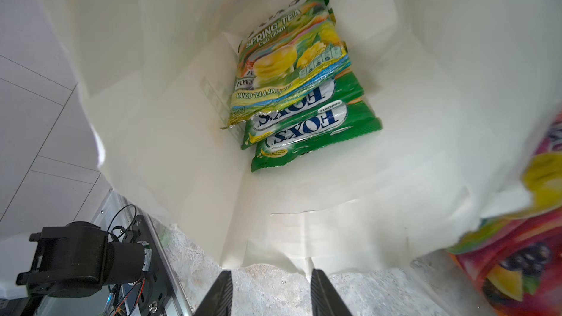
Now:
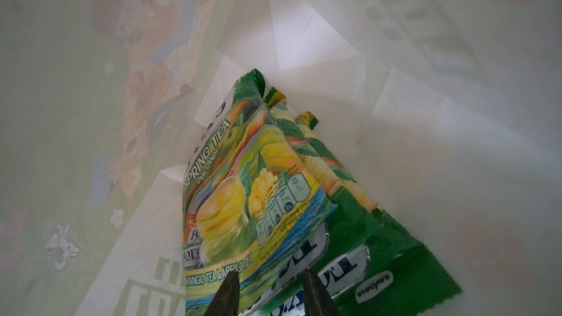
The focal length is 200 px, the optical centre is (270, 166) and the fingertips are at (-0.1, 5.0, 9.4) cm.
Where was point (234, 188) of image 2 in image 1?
[289, 52]
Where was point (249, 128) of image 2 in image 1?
[315, 18]
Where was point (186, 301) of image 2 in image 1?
[233, 106]
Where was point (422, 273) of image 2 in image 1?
[364, 128]
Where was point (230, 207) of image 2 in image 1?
[282, 63]
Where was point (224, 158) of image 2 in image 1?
[289, 32]
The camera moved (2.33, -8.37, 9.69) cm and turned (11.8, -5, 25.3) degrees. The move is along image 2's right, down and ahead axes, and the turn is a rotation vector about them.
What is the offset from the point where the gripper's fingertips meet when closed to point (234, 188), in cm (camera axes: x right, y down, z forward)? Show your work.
In image 1: (289, 52)
Lens distortion: small, but non-square pixels can throw off triangulation
Depth by eye ≈ 13.0 cm
Right of the camera = (x - centre x) × depth / focal length = (234 - 270) × 13.0 / 200 = -2.3 cm
Down from the camera = (y - centre y) × depth / focal length = (188 - 166) × 13.0 / 200 = 1.4 cm
Offset = (right, down, depth) - fingertips = (-2.3, 1.4, 13.0) - (-0.1, 5.0, 9.4) = (-2.2, -3.6, 3.6) cm
Would closing now pinch that exact spot? no
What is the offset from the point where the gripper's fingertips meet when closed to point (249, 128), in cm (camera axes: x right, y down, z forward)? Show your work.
In image 1: (315, 18)
Lens distortion: small, but non-square pixels can throw off triangulation
Depth by eye ≈ 13.2 cm
Right of the camera = (x - centre x) × depth / focal length = (249 - 270) × 13.2 / 200 = -1.4 cm
Down from the camera = (y - centre y) × depth / focal length = (128 - 166) × 13.2 / 200 = -2.5 cm
Offset = (right, down, depth) - fingertips = (-1.4, -2.5, 13.2) - (-0.1, 5.0, 9.4) = (-1.3, -7.5, 3.8) cm
Would closing now pinch that exact spot? no
